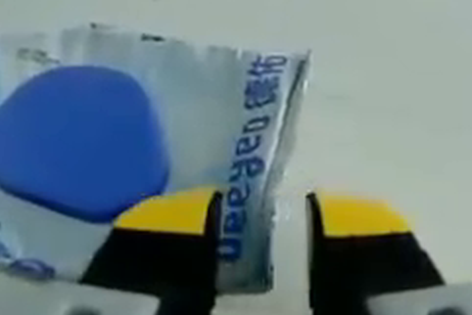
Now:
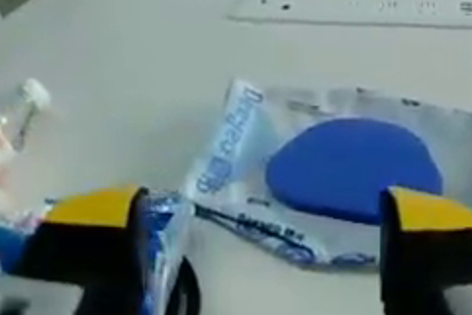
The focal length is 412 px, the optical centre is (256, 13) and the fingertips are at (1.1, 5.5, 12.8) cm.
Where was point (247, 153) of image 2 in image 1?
out of view
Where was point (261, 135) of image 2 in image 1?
out of view
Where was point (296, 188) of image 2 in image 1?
[3, 163]
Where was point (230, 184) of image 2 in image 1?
out of view
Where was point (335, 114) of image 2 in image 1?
[63, 61]
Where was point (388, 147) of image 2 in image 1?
[109, 105]
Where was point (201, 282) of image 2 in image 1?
out of view
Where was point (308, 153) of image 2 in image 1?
[21, 116]
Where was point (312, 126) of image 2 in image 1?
[31, 78]
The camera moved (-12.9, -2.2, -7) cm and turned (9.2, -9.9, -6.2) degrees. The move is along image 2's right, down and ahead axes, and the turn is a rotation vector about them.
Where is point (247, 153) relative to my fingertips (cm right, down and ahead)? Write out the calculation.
Match in image 1: out of view, so can't triangulate
Depth by eye ≈ 27.2 cm
Right of the camera ≈ -0.6 cm
Down from the camera ≈ 9.6 cm
From the fingertips = (right, down, depth) - fingertips = (-0.6, 9.6, 27.2) - (1.1, 5.5, 12.8) = (-1.7, 4.1, 14.4) cm
Would closing now pinch that exact spot? no
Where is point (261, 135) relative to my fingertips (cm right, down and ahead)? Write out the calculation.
Match in image 1: out of view, so can't triangulate
Depth by eye ≈ 28.2 cm
Right of the camera ≈ 0.4 cm
Down from the camera ≈ 8.7 cm
From the fingertips = (right, down, depth) - fingertips = (0.4, 8.7, 28.2) - (1.1, 5.5, 12.8) = (-0.7, 3.2, 15.4) cm
Would closing now pinch that exact spot? no
